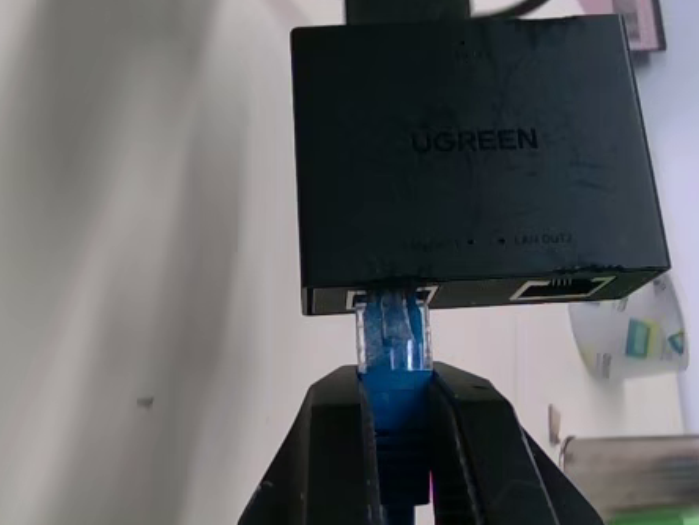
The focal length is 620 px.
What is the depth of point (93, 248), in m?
0.148
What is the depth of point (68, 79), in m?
0.152
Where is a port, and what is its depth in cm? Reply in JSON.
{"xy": [556, 289], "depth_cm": 10.0}
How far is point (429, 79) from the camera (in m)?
0.100
